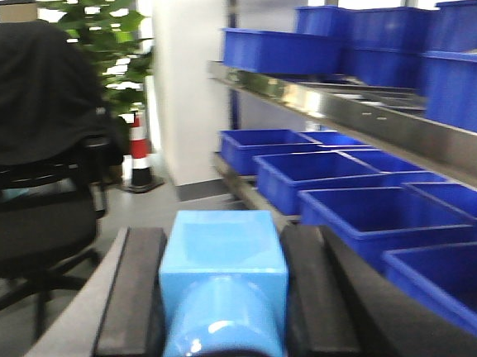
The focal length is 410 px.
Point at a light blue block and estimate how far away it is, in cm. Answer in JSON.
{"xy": [224, 269], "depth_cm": 9.2}
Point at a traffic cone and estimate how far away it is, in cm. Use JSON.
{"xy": [143, 181], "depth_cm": 261.8}
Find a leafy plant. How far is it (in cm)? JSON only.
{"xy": [102, 26], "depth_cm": 243.8}
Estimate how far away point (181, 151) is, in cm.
235.6
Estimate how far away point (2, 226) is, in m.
1.387
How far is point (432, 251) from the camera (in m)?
1.102
